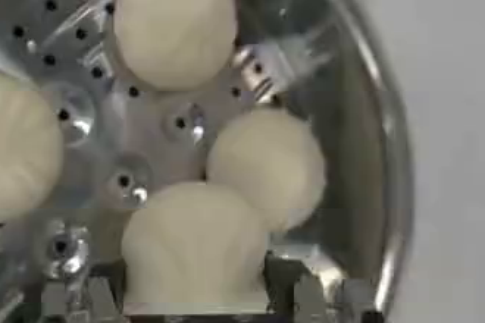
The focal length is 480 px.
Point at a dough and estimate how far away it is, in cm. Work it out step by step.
Position in the image: (175, 9)
Endpoints: (115, 15), (236, 30)
Size in the image = √((236 - 115)² + (30 - 15)²) = 122 px
True size ≈ 6.8 cm
Distance from the camera = focal length × true size / size in the image = 480 × 6.8 / 122 = 26.8 cm
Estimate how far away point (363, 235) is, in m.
0.279
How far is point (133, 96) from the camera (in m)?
0.286
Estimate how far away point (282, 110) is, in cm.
29.3
